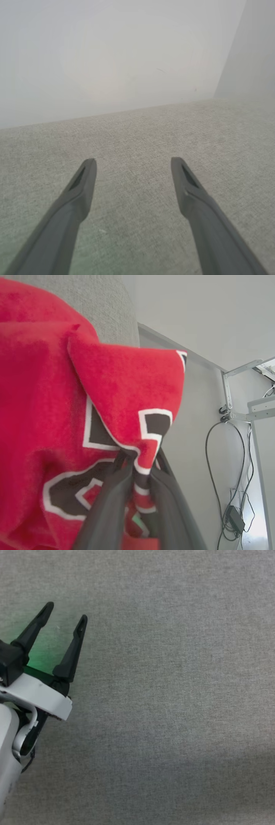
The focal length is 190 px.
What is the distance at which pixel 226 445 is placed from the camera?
735 millimetres

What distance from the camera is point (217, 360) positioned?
0.820 meters

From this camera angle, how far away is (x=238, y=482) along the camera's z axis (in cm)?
71.7

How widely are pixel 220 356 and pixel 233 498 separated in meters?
0.560

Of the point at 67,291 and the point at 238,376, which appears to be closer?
the point at 67,291

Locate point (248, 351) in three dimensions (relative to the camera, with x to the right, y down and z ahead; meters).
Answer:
(0.444, -0.246, 0.752)

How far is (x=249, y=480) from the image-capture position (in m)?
0.756

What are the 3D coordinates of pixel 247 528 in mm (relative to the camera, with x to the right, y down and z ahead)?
(394, 417, 666)

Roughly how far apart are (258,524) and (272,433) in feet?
1.171

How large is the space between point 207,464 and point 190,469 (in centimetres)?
8.4

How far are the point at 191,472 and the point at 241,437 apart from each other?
374 mm

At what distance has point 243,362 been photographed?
813mm

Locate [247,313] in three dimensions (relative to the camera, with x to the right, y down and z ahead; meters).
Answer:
(0.353, -0.317, 0.596)

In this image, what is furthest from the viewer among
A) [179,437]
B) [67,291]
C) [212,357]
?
[212,357]

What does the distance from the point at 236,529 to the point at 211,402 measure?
451 millimetres

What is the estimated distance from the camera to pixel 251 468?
2.600 ft

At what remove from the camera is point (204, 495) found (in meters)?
0.595

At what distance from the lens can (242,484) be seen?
0.723 m

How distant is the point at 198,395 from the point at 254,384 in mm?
489

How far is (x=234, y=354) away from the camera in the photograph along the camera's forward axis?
2.546ft

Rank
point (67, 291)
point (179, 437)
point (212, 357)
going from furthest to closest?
point (212, 357) > point (179, 437) > point (67, 291)
